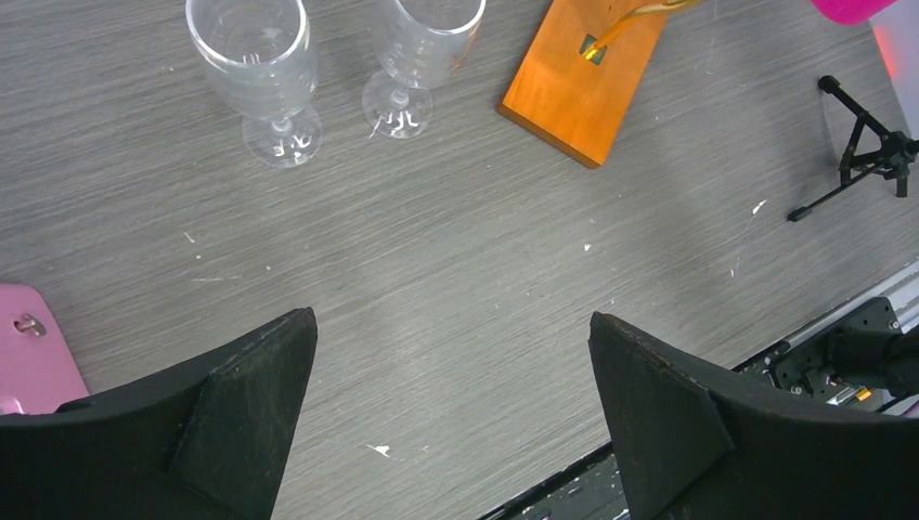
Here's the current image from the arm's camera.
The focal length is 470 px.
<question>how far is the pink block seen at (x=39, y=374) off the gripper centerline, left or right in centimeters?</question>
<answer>left by 28.6 centimeters</answer>
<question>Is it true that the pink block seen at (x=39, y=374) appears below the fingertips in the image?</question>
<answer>yes</answer>
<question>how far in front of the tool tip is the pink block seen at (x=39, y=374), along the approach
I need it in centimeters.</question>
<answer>6.5 centimeters</answer>
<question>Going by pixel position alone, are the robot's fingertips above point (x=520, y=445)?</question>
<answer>yes</answer>
